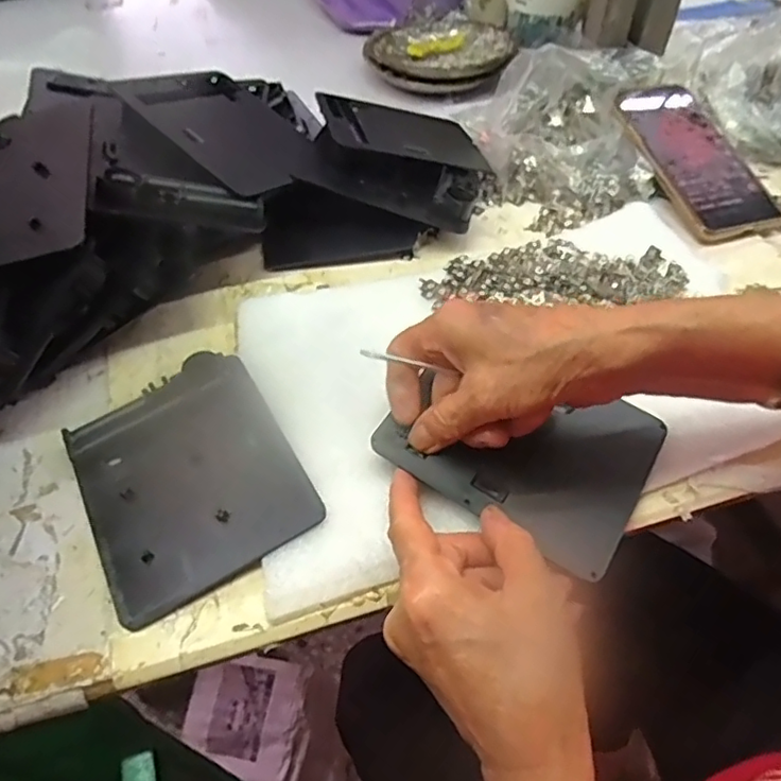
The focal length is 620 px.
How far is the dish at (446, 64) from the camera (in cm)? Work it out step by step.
Endpoints: (376, 71), (513, 40)
Actual size ≈ 14.1 cm
Apparent size = √((513 − 376)² + (71 − 40)²) = 140 px
Distance from the camera = focal length × actual size / apparent size = 620 × 14.1 / 140 = 62.4 cm
